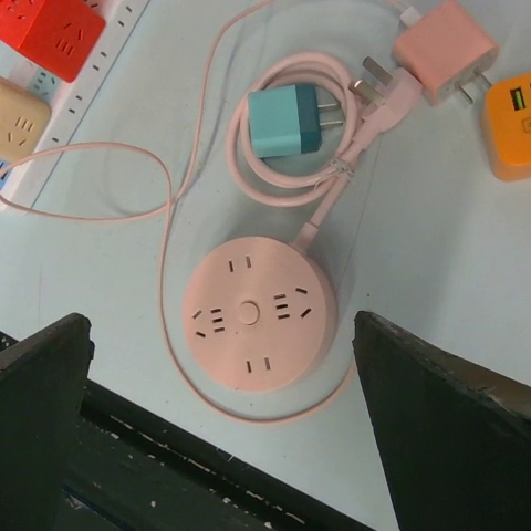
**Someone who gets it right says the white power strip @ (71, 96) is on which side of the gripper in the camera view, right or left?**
left

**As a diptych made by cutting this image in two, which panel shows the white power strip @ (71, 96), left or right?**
left

